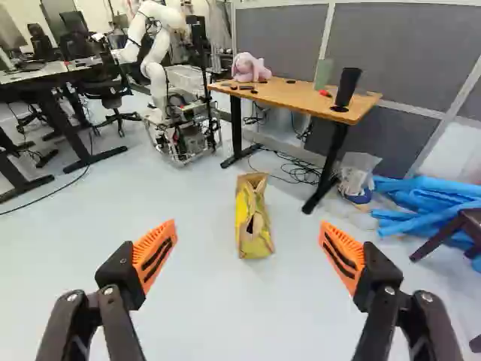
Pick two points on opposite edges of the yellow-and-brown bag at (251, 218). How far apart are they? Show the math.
True size ≈ 50.0 cm
Edges: (247, 173), (256, 258)
Size in pixels = √((256 - 247)² + (258 - 173)²) = 85 px
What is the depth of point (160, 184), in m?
1.542
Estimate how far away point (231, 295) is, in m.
0.897
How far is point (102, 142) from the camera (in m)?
2.137
